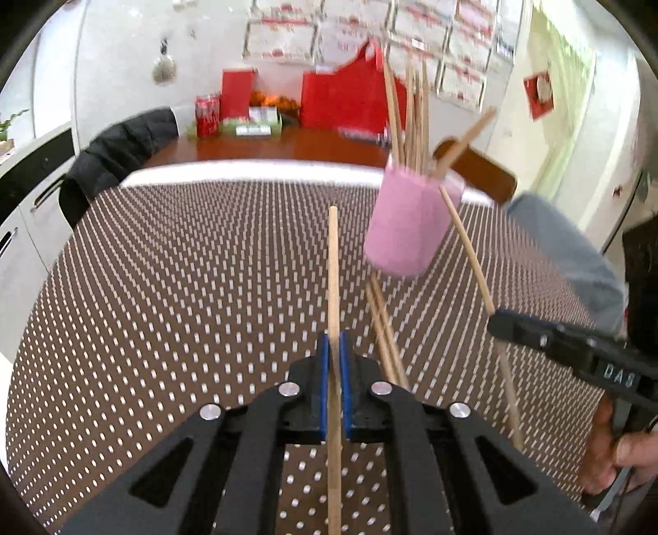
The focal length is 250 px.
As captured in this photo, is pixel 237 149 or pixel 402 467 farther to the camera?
pixel 237 149

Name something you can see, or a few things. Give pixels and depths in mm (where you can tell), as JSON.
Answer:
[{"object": "pink cup", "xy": [411, 224], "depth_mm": 224}, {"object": "chair", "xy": [119, 144]}, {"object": "wooden chopstick", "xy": [333, 264], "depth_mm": 154}, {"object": "brown white-dotted cloth", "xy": [185, 288], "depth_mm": 202}]

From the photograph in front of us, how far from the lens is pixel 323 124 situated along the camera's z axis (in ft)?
2.44

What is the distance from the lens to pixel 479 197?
519mm

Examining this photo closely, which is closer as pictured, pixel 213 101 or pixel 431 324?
pixel 431 324

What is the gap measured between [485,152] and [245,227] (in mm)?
1424

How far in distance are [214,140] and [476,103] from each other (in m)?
1.19

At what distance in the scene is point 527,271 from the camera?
33.1 cm

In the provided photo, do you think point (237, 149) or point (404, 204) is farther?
point (237, 149)

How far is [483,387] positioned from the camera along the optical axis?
18.0 cm

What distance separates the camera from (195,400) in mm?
139

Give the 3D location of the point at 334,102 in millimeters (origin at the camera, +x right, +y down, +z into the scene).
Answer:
(9, -564, 686)

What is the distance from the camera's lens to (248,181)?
0.36 metres

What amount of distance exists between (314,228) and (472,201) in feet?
1.32

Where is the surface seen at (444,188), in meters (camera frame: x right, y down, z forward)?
(0.097, -0.075, 0.192)

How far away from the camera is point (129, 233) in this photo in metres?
0.24

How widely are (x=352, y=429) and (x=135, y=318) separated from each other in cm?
20.3

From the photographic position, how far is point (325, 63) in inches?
28.21
